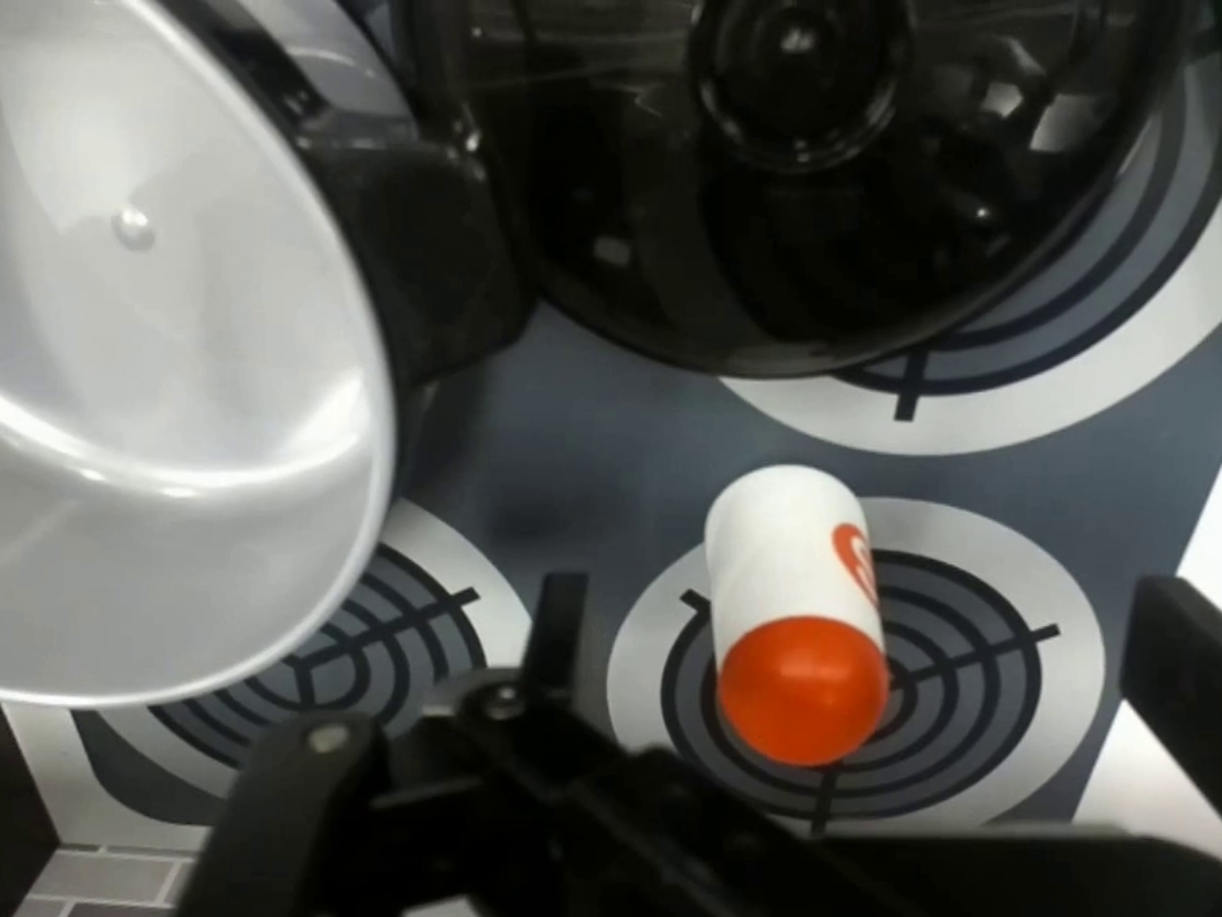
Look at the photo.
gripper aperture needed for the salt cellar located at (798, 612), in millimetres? Somewhere near 31 millimetres.
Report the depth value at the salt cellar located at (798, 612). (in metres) Roughly 0.17 metres from the viewpoint.
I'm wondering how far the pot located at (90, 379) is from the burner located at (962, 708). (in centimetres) It's about 21 centimetres.
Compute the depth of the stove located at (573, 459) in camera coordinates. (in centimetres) Approximately 21 centimetres.
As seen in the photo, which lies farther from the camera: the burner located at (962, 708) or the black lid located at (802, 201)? That would be the burner.
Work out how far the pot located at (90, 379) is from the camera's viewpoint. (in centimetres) It's 20 centimetres away.
